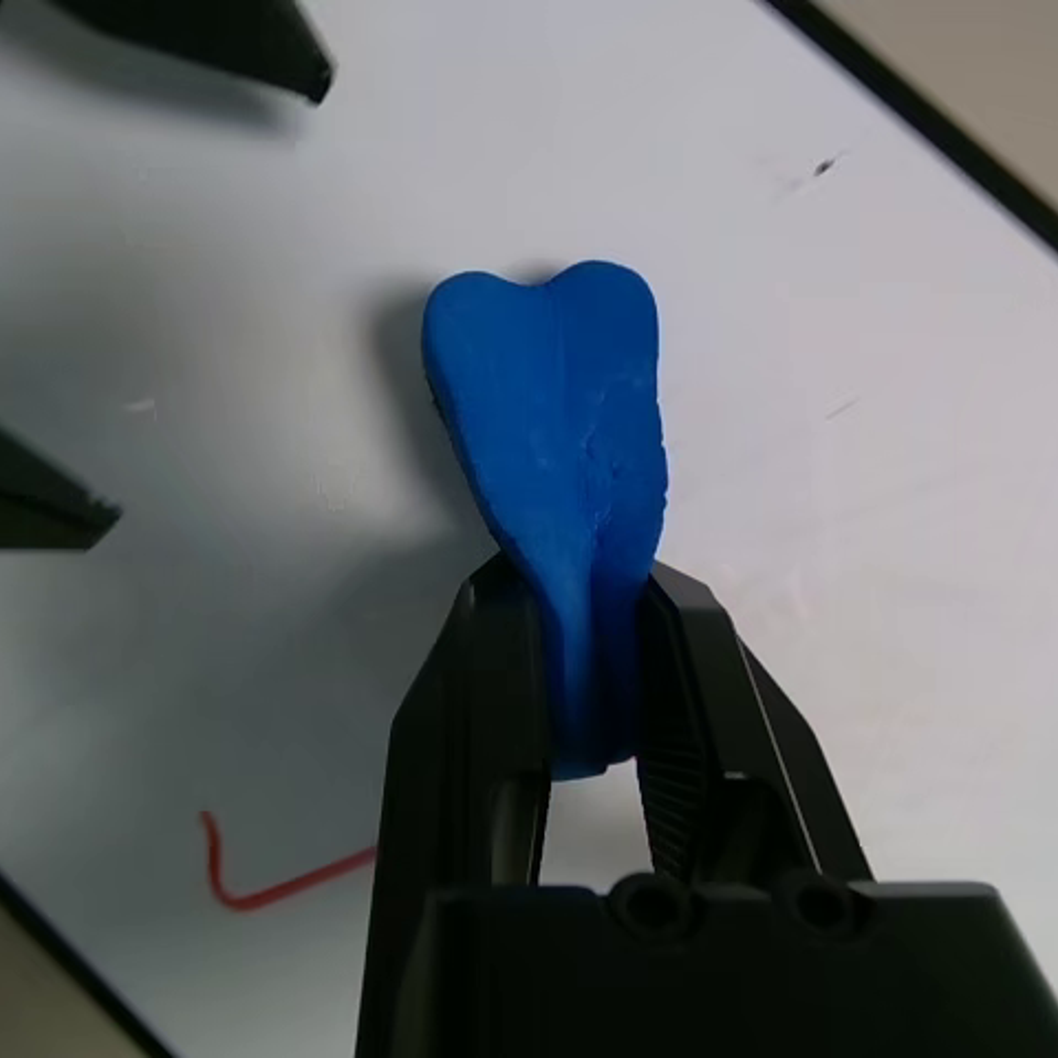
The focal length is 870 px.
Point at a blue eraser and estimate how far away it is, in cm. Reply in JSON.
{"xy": [541, 373], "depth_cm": 13.5}
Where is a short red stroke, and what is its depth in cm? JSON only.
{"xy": [241, 902], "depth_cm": 17.5}
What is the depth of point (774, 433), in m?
0.174
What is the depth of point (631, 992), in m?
0.061
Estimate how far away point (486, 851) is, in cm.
7.8
